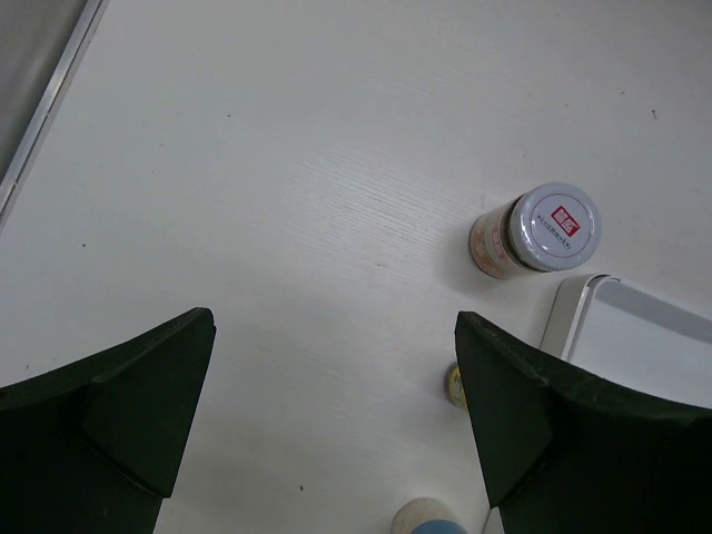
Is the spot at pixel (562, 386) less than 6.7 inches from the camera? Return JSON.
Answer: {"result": true}
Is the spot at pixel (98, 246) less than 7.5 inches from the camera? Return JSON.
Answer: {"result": false}
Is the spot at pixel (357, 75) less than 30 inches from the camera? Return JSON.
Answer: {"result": true}
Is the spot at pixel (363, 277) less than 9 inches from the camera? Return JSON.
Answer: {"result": false}
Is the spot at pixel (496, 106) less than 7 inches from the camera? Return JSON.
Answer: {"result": false}
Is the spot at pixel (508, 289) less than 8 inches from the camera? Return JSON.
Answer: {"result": false}
